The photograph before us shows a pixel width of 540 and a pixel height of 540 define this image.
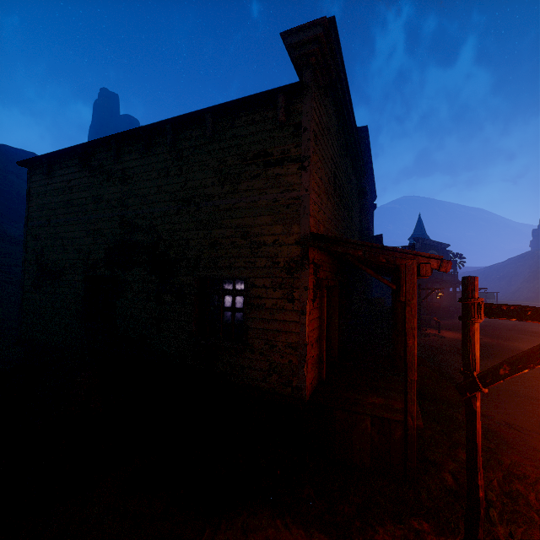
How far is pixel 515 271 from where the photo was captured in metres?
78.7

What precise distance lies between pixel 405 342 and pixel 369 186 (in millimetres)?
22800

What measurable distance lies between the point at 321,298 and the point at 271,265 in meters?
1.56

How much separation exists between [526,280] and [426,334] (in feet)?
248

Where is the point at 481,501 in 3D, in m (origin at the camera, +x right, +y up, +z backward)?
(2.36, -2.59, -3.02)

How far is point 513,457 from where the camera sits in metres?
5.21

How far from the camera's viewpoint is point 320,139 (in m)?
6.17

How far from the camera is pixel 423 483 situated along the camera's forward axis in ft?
14.6

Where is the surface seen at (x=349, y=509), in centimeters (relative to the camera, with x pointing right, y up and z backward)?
(116, -347, -391)

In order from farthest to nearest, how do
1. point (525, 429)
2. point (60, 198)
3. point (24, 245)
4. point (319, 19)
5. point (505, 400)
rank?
point (24, 245) > point (60, 198) > point (505, 400) > point (525, 429) > point (319, 19)

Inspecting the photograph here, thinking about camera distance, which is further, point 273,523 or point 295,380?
point 295,380

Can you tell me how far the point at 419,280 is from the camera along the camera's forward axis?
95.4 feet

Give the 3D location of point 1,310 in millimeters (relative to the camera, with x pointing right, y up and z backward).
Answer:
(-14160, -2112, -14227)

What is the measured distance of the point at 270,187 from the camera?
18.5ft

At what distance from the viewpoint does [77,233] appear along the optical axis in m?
8.18

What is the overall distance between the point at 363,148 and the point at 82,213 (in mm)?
16063

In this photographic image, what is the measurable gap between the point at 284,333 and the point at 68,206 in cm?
790

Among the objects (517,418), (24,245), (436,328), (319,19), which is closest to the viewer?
(319,19)

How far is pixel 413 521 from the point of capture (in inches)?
147

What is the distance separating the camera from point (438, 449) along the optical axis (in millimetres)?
5266

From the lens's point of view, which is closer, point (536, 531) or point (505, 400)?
point (536, 531)

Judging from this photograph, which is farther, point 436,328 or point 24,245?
point 436,328

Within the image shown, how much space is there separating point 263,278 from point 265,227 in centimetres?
108
